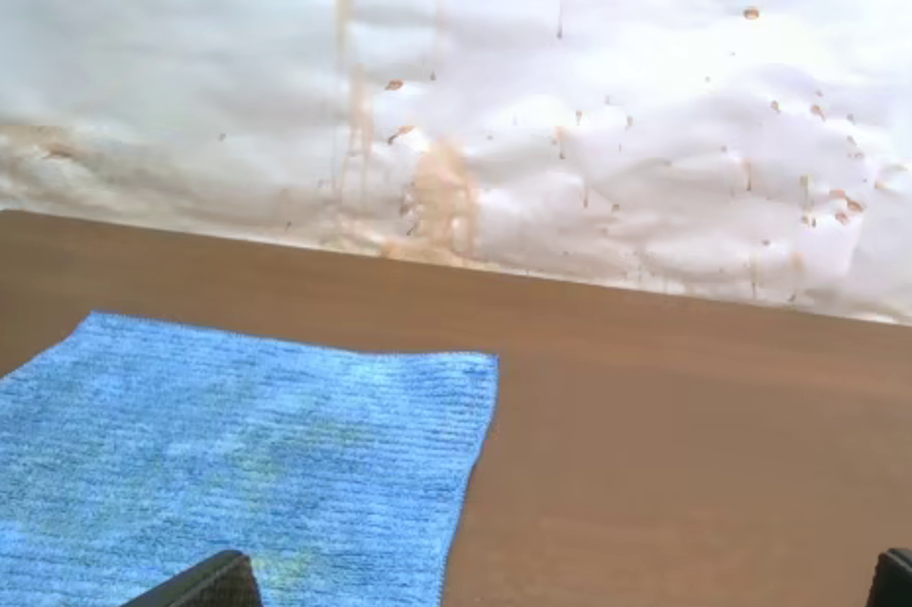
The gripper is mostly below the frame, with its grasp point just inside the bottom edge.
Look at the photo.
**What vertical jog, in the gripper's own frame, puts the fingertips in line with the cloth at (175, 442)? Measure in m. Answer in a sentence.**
Go 0.131 metres down.

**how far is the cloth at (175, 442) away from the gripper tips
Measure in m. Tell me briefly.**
Around 0.338 metres to the cloth.

